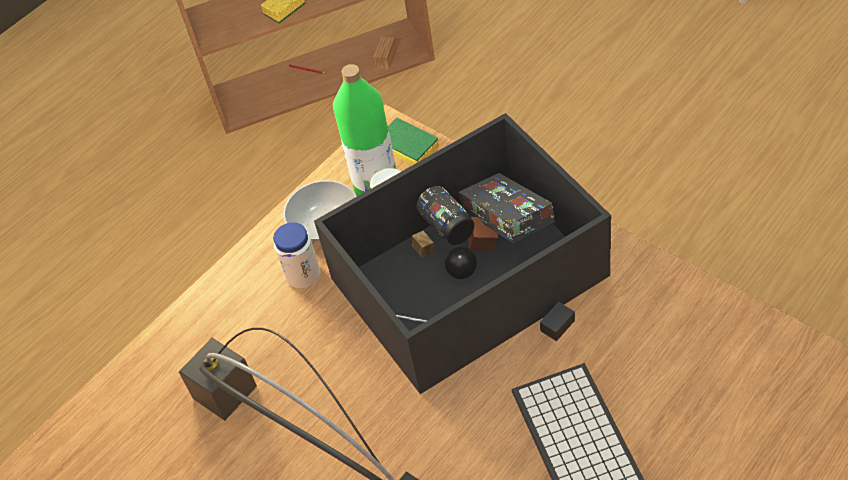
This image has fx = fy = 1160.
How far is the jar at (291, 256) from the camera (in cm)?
203.0
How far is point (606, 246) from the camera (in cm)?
196.4
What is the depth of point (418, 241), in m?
2.09
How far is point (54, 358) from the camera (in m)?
2.99
